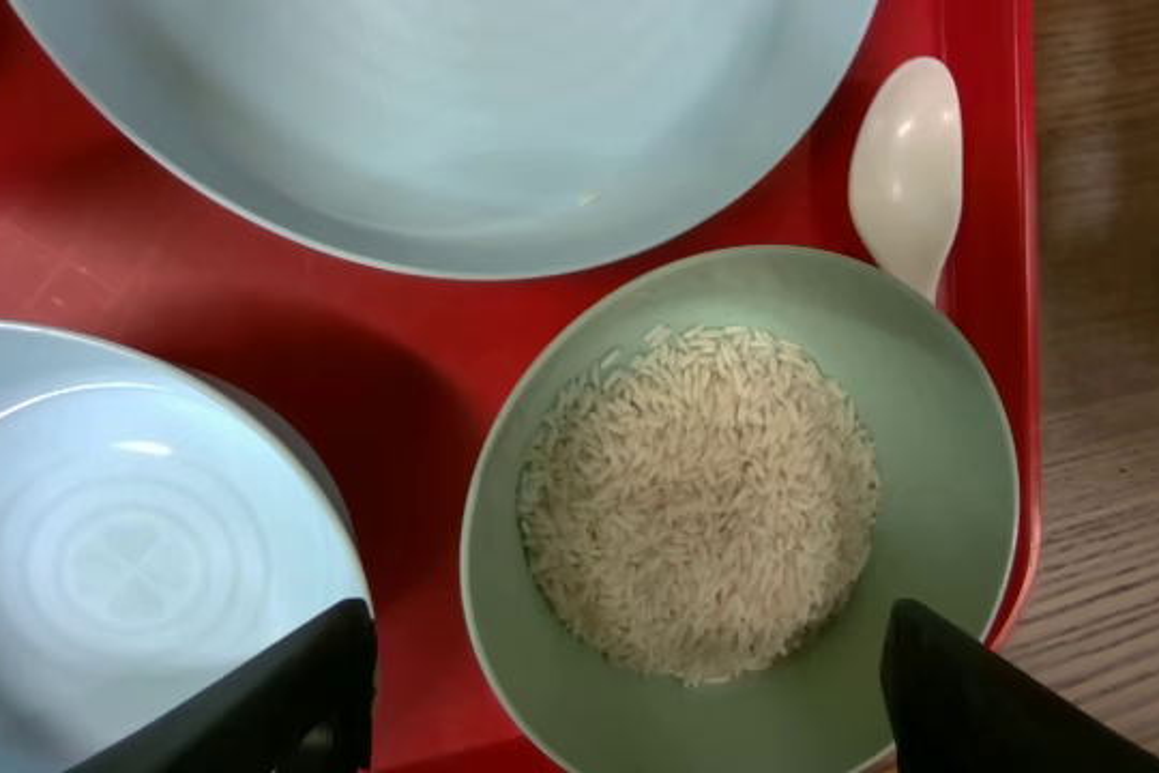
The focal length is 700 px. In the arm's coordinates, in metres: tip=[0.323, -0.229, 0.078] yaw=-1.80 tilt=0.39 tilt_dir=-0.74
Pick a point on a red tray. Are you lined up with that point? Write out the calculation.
Red tray: pixel (99, 250)
Where the gripper would land: (572, 494)
Gap right in the picture: about -0.101 m
Gap up in the picture: about 0.055 m
Picture right, in the arm's axes = (cos(yaw), sin(yaw)) = (cos(-1.80), sin(-1.80)) = (-0.227, -0.974)
Picture up, in the arm's axes = (-sin(yaw), cos(yaw)) = (0.974, -0.227)
Move = gap right * picture right + gap up * picture up = -0.101 * (-0.227, -0.974) + 0.055 * (0.974, -0.227) = (0.076, 0.086) m
New position = tip + move = (0.323, -0.229) + (0.076, 0.086) = (0.399, -0.143) m
Length of the move = sqrt(0.076^2 + 0.086^2) = 0.115 m
Lined up (within 0.02 m)? 0.115 >= 0.02, so no
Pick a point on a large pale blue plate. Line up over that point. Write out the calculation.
Large pale blue plate: pixel (456, 138)
Where the gripper would land: (572, 494)
Gap right in the picture: about -0.025 m
Gap up in the picture: about 0.082 m
Picture right, in the arm's axes = (cos(yaw), sin(yaw)) = (cos(-1.80), sin(-1.80)) = (-0.227, -0.974)
Picture up, in the arm's axes = (-sin(yaw), cos(yaw)) = (0.974, -0.227)
Move = gap right * picture right + gap up * picture up = -0.025 * (-0.227, -0.974) + 0.082 * (0.974, -0.227) = (0.086, 0.006) m
New position = tip + move = (0.323, -0.229) + (0.086, 0.006) = (0.409, -0.223) m
Length of the move = sqrt(0.086^2 + 0.006^2) = 0.086 m
Lined up already (within 0.02 m)? 0.086 >= 0.02, so no
